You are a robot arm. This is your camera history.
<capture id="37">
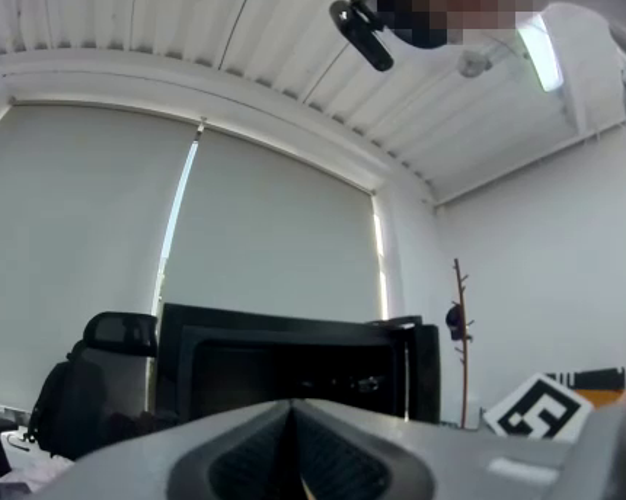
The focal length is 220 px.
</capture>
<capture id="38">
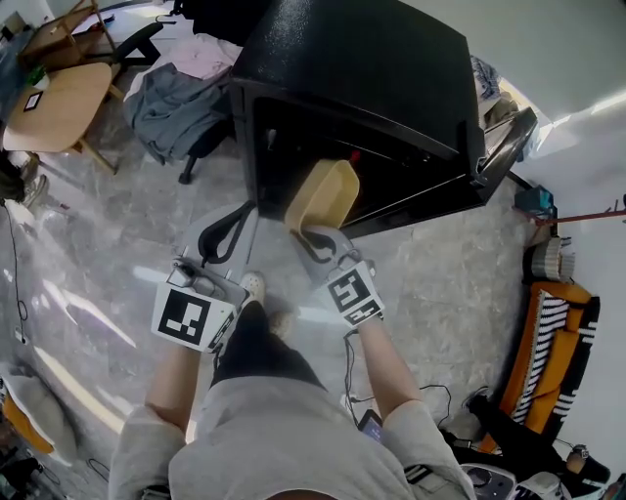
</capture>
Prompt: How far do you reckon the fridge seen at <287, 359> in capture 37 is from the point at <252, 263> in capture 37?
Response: 0.87 m

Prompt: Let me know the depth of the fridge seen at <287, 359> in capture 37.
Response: 0.51 m

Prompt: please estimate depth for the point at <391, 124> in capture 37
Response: 1.89 m

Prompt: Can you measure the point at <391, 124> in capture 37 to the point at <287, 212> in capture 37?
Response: 1.28 m

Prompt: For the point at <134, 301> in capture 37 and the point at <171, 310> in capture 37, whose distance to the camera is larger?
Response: The point at <134, 301> in capture 37

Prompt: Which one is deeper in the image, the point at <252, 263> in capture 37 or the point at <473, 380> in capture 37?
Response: The point at <473, 380> in capture 37

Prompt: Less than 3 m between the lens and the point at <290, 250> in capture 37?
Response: Yes

